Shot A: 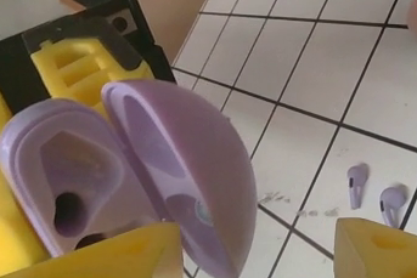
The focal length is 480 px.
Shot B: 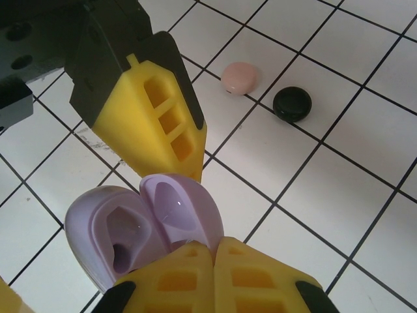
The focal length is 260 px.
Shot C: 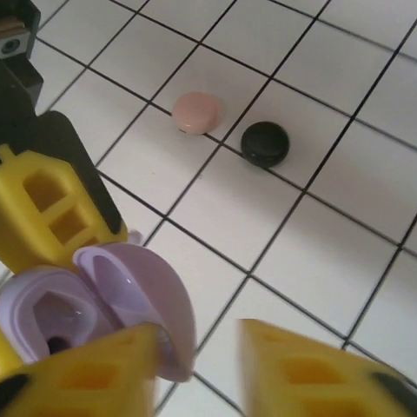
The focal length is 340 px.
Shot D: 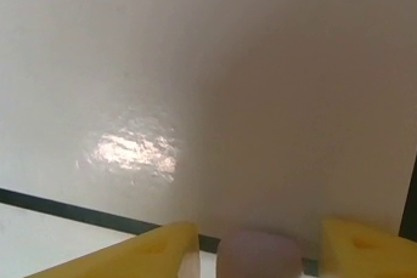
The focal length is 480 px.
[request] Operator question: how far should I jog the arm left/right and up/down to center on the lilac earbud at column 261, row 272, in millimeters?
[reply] Right 0 millimeters and down 4 millimeters
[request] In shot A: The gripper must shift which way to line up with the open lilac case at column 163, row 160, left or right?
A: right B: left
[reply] B
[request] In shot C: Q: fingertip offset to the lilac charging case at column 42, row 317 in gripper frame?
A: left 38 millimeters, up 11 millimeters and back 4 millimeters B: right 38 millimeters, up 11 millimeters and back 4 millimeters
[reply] A
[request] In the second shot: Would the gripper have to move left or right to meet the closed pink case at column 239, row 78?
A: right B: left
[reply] A
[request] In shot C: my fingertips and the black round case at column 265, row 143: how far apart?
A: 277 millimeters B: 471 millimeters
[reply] A
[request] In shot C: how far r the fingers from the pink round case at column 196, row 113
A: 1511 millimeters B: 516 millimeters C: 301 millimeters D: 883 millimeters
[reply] C
